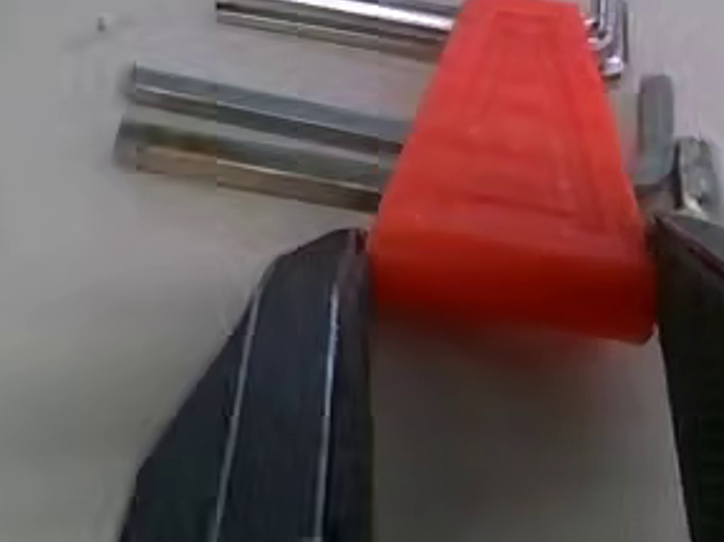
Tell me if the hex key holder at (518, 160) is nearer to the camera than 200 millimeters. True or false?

true

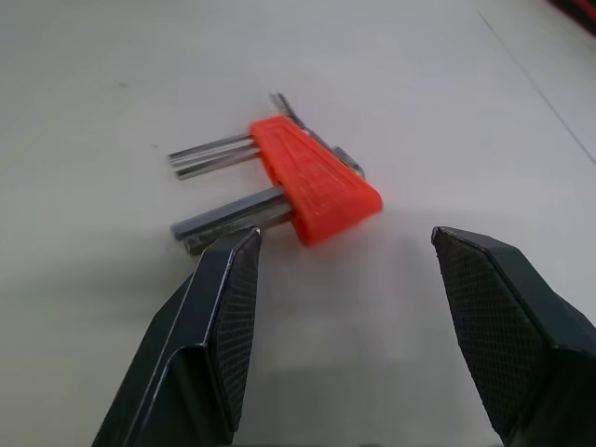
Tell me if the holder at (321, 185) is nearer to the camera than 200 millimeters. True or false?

true

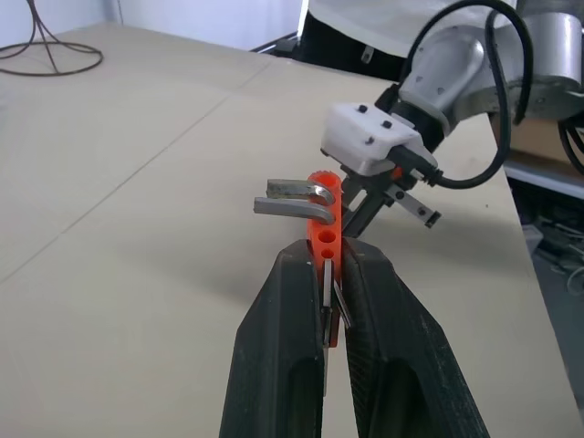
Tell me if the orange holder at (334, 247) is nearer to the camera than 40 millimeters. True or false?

false

